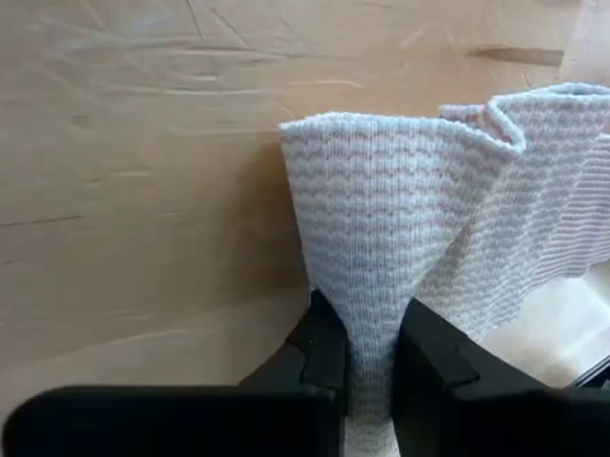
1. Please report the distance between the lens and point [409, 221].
From where the picture was taken, point [409, 221] is about 3.3 in away.
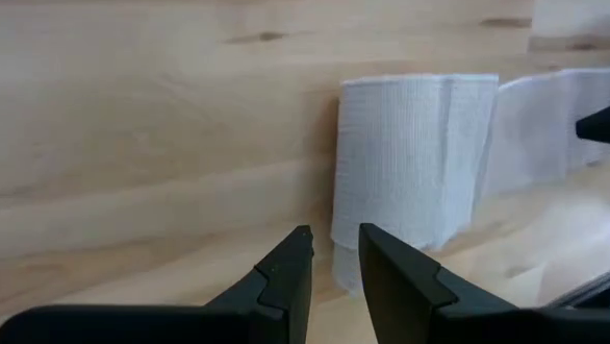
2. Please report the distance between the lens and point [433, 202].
From where the picture was taken, point [433, 202] is about 7.1 in away.
